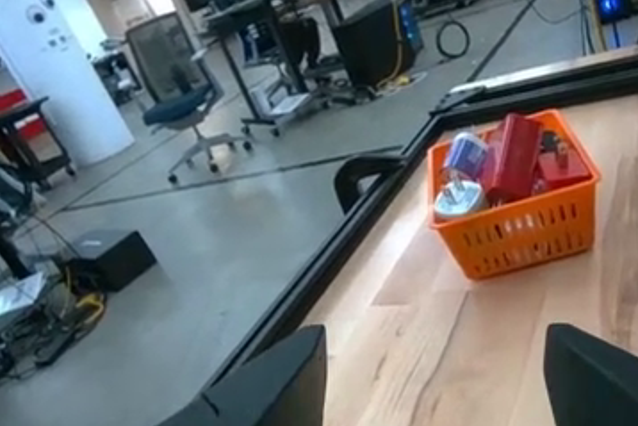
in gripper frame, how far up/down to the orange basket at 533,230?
Down 0.066 meters.
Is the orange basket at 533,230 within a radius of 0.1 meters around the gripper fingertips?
No.
